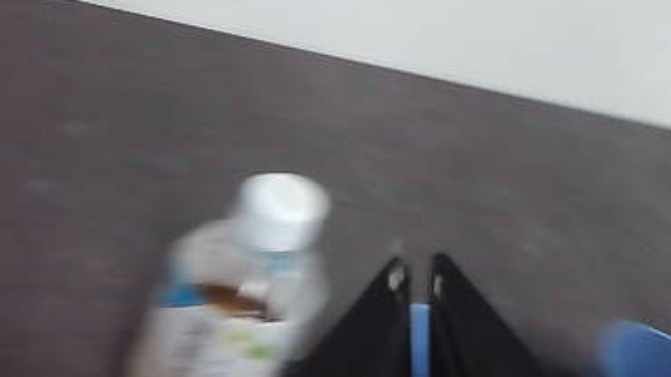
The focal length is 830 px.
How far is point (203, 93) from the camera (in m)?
0.761
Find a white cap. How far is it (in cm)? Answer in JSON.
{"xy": [279, 213], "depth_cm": 33.6}
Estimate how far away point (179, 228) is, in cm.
60.8
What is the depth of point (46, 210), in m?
0.570
